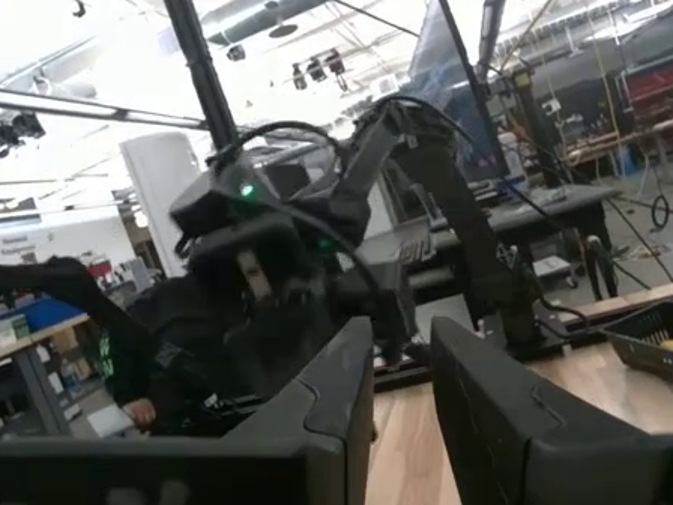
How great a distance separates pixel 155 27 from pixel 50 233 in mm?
2338

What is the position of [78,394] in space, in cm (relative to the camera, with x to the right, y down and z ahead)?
(-200.0, 110.4, 384.3)

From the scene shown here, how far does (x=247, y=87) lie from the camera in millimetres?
4567

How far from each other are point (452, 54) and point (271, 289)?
962 millimetres

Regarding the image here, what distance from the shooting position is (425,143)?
61.4 centimetres

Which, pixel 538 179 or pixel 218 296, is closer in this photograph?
pixel 218 296

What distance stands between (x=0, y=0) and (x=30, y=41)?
1.354 ft

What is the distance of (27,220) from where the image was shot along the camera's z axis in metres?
4.804

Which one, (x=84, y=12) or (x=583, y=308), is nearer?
(x=583, y=308)

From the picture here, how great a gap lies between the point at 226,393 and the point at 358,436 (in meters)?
0.922

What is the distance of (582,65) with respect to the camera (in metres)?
4.130

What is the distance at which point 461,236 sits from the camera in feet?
2.264

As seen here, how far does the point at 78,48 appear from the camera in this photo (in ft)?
12.655

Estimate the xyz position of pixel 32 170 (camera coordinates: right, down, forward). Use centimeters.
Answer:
(-292.8, -78.9, 475.8)

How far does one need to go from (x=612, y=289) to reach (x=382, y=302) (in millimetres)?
1460

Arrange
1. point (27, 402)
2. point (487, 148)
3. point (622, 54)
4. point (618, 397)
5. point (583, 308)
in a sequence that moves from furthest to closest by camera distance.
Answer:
point (622, 54)
point (27, 402)
point (487, 148)
point (583, 308)
point (618, 397)

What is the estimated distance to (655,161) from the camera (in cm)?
412.1

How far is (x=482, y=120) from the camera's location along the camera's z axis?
1075 mm

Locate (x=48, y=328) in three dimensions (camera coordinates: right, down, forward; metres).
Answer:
(-1.899, 0.501, 3.269)

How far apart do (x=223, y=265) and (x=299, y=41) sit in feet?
15.420

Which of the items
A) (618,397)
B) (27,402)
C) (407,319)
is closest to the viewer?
(407,319)

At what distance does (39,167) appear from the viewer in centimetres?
475.7

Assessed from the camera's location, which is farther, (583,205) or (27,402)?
(27,402)
